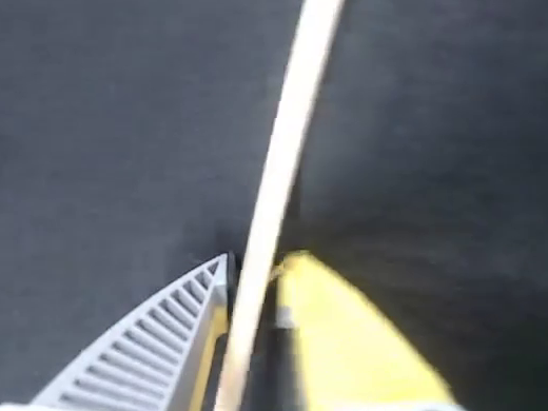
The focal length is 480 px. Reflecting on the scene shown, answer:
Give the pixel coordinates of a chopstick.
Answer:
[293, 108]

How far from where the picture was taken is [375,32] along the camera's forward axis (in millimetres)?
108

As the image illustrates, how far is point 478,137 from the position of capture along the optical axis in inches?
4.33

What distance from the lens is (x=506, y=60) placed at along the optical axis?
0.10m

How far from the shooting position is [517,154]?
4.30 inches

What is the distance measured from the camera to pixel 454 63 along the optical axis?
0.346ft

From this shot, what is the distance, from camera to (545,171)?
109 mm

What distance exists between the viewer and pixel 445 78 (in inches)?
4.21
